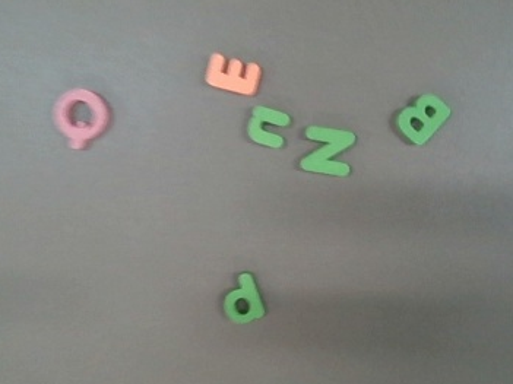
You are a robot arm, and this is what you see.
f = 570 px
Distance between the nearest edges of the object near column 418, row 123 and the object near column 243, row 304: 13.8cm
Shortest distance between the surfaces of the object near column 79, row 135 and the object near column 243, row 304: 13.1cm
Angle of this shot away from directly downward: 5°
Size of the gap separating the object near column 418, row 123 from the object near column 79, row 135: 18.7cm
